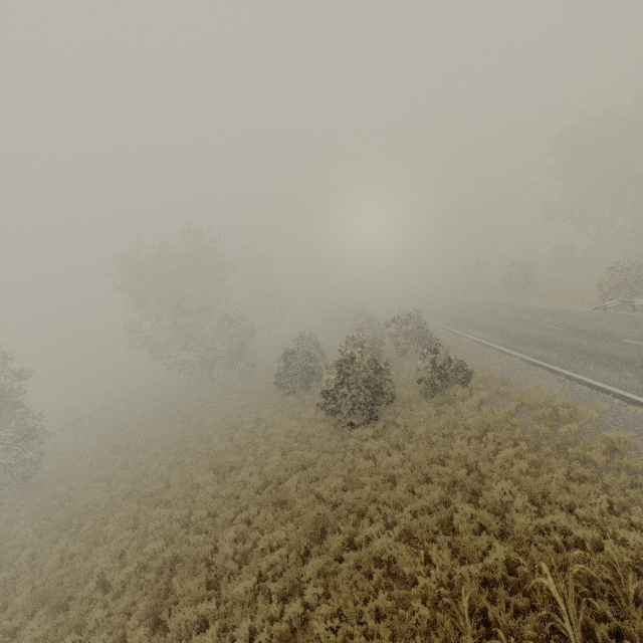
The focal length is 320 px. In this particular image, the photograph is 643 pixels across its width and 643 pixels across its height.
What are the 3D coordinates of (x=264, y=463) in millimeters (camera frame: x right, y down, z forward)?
(-2573, 6443, 14570)

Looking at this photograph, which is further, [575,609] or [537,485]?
[537,485]

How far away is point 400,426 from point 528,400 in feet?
16.7

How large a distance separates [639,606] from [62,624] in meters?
13.5

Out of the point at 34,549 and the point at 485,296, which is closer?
the point at 34,549

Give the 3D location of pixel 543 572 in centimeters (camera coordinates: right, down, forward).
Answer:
(395, 447, 573)

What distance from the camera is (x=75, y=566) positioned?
37.4 ft

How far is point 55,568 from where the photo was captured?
1166cm

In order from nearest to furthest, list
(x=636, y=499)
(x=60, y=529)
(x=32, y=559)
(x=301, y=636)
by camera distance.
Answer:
(x=301, y=636), (x=636, y=499), (x=32, y=559), (x=60, y=529)

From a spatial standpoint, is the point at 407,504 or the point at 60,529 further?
the point at 60,529

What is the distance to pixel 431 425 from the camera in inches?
522

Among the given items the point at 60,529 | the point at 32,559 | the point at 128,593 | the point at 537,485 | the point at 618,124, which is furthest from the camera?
the point at 618,124

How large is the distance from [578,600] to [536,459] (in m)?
4.36

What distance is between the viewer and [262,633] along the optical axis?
21.7 ft

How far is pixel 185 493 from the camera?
13820 mm

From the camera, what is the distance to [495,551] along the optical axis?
23.0ft

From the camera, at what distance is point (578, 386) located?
42.3 ft

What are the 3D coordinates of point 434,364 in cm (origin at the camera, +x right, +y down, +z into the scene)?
(553, 209, 1573)

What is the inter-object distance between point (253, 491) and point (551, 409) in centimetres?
1122

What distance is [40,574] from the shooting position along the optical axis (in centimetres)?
1180

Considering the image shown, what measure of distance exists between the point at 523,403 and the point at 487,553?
24.0ft

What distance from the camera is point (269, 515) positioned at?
1016 cm
